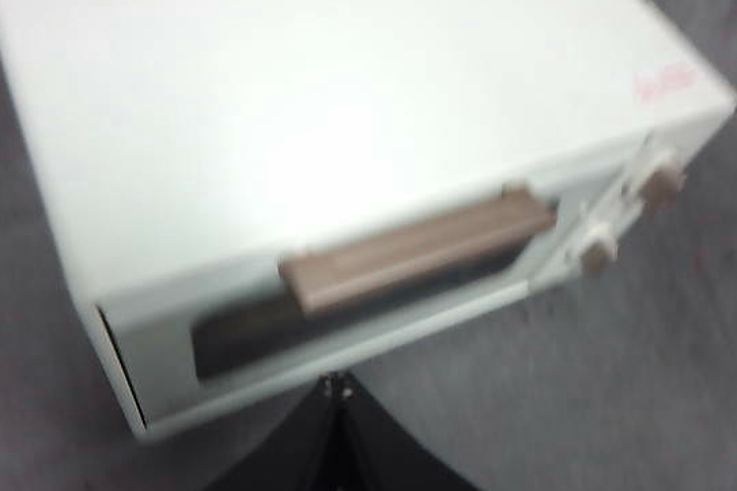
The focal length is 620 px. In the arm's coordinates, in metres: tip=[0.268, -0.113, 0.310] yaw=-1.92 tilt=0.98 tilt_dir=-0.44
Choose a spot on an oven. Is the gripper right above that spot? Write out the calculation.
Oven: at (302, 93)
Going straight down, the gripper lands: below the image
Error right in the image ≈ -0.008 m
Error up in the image ≈ 0.198 m
Image right, in the arm's axes = (cos(yaw), sin(yaw)) = (cos(-1.92), sin(-1.92)) = (-0.342, -0.940)
Image up, in the arm's axes = (-sin(yaw), cos(yaw)) = (0.940, -0.342)
Move = error right × image right + error up × image up = -0.008 × (-0.342, -0.940) + 0.198 × (0.940, -0.342) = (0.189, -0.060) m
Target = tip + move = (0.268, -0.113) + (0.189, -0.060) = (0.457, -0.173) m
Distance to move = √(0.189² + (-0.060)²) = 0.198 m
Lined up (within 0.02 m)? 0.198 ≥ 0.02, so no
